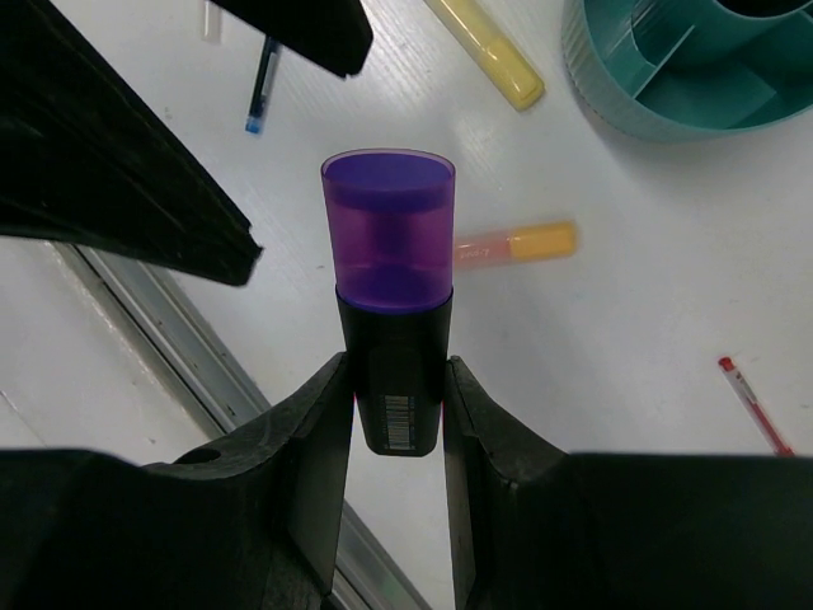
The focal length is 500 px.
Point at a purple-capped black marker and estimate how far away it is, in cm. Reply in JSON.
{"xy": [390, 197], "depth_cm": 9.2}
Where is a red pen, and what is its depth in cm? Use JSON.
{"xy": [732, 374], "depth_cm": 36.0}
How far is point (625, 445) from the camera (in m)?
0.386
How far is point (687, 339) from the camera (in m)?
0.362
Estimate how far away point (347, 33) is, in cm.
11.5
